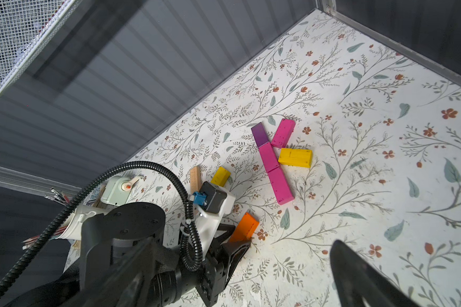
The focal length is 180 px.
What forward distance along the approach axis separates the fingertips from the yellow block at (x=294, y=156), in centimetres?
I'd say 23.7cm.

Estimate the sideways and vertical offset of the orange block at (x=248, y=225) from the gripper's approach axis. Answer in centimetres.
Move the gripper 0.8cm right and 17.7cm down.

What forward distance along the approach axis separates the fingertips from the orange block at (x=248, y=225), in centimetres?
I'd say 17.4cm.

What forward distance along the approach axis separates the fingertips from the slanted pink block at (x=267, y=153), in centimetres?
I'd say 26.9cm.

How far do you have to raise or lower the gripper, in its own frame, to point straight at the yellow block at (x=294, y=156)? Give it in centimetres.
Move the gripper 7.7cm down.

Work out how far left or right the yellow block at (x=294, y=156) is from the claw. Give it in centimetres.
Should be 9.5cm right.

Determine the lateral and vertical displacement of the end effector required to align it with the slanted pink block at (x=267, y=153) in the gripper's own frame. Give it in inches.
The gripper should go 1.9in right and 3.5in down.

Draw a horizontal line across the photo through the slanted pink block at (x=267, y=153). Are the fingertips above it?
No.

